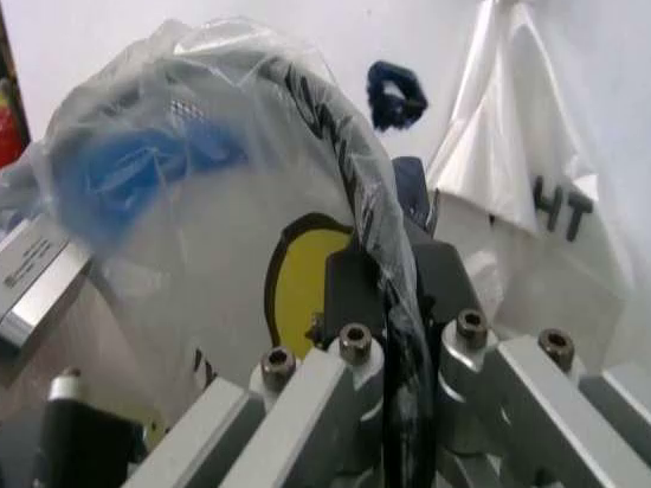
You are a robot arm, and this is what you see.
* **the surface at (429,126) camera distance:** 38 centimeters
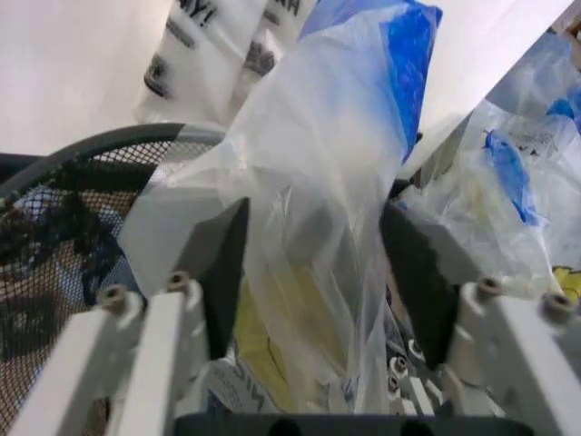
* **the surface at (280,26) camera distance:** 35 centimeters
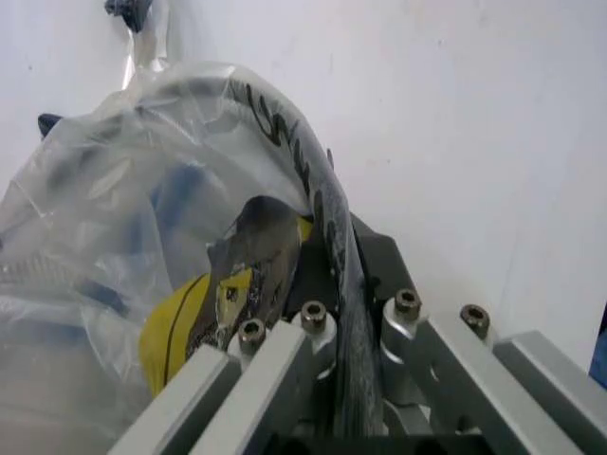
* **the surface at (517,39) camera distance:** 29 centimeters
